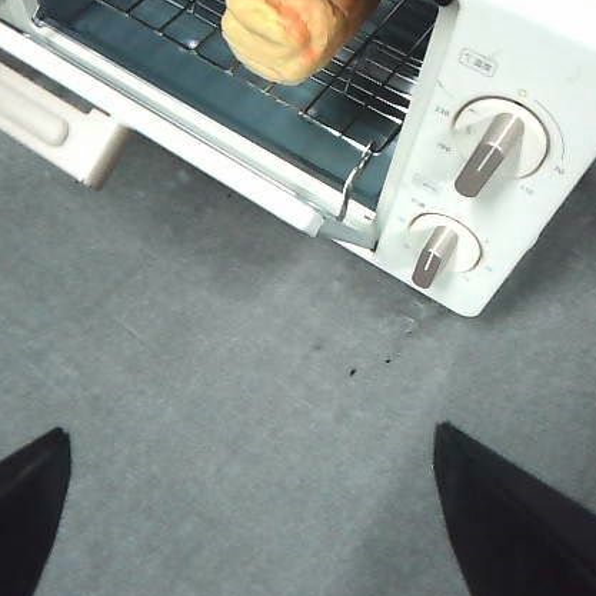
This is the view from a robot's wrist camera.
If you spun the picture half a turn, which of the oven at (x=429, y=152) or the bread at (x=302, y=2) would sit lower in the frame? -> the bread
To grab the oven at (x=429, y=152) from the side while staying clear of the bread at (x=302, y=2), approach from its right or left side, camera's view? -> right
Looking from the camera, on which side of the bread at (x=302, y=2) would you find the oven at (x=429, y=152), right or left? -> right
